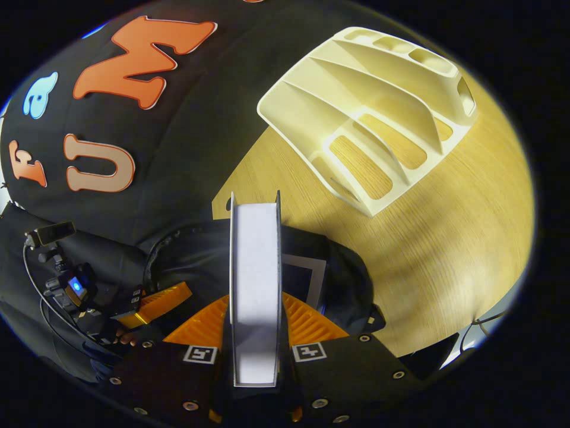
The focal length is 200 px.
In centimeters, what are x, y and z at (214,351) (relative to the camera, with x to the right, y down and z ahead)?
(-2.7, 6.8, 5.9)

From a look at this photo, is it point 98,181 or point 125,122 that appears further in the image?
point 98,181

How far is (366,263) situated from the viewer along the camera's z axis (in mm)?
274

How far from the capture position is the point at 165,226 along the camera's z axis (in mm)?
836

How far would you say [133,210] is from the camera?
2.100 ft

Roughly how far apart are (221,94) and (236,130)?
0.160 metres

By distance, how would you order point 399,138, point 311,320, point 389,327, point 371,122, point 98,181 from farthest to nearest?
point 98,181 → point 371,122 → point 399,138 → point 389,327 → point 311,320

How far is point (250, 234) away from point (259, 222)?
0.037ft

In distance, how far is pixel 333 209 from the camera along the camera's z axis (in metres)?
0.352

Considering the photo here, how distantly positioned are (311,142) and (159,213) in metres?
0.744

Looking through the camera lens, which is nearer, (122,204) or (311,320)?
(311,320)

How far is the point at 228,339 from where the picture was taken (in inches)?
3.09

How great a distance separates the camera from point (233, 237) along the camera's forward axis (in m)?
0.123

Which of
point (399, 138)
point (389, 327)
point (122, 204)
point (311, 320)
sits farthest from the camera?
point (122, 204)

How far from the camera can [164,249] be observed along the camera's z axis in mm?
179

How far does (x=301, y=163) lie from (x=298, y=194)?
89 millimetres

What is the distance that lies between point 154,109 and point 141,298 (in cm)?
52.5

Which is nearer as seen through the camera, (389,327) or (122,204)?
(389,327)

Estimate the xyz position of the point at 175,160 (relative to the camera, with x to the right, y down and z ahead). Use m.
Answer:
(-0.365, -0.216, 0.553)

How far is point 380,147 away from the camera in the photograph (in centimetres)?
29.4

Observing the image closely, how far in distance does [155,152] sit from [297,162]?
449mm

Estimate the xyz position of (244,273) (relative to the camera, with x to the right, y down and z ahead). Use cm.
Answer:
(-2.5, 4.4, 11.7)

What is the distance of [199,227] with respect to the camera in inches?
8.12
